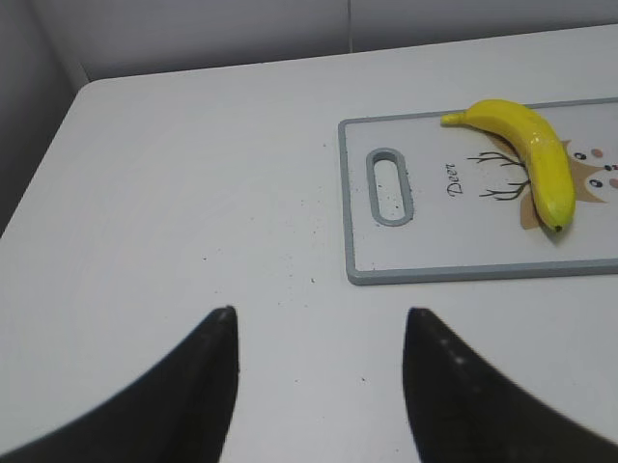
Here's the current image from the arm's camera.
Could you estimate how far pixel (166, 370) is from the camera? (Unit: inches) 3.4 in
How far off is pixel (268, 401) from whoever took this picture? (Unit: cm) 34.6 cm
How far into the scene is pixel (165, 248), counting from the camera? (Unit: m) 0.454 m
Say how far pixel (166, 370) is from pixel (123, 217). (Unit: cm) 43.5 cm
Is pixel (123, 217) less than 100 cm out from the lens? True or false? True
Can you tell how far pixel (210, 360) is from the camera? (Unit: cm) 9.3 cm
